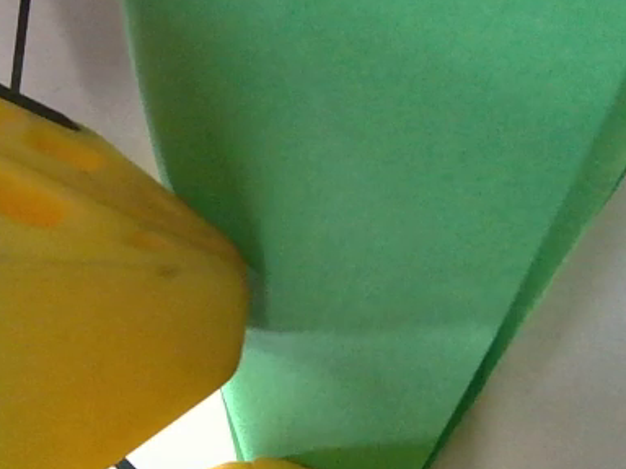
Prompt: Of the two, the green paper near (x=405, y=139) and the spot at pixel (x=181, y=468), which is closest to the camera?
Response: The green paper near (x=405, y=139)

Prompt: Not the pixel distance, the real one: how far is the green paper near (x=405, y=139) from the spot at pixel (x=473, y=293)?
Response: 1.7 cm

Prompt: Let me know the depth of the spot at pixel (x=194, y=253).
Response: 7.2 cm

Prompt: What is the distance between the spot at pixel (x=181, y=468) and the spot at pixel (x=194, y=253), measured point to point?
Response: 5.2 cm

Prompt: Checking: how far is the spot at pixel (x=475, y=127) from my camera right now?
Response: 6.5 cm

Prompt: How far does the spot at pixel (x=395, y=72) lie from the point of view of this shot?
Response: 6.8 cm

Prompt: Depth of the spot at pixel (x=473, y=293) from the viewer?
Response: 6.8 cm

